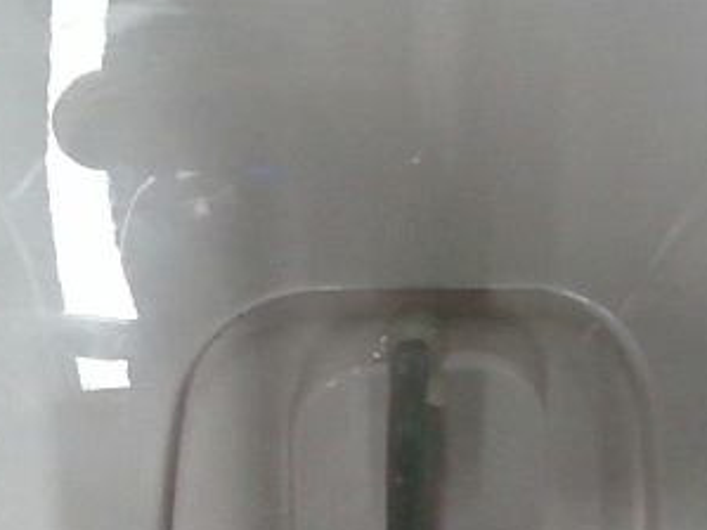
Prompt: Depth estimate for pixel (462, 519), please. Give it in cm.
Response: 17.7 centimetres

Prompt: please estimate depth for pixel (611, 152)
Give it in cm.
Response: 16.9 centimetres

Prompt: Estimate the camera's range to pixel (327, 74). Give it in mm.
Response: 168 millimetres

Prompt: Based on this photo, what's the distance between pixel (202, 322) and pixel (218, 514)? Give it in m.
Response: 0.038 metres

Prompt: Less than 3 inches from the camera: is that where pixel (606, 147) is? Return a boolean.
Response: false

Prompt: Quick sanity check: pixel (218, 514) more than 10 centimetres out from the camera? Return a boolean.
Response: true

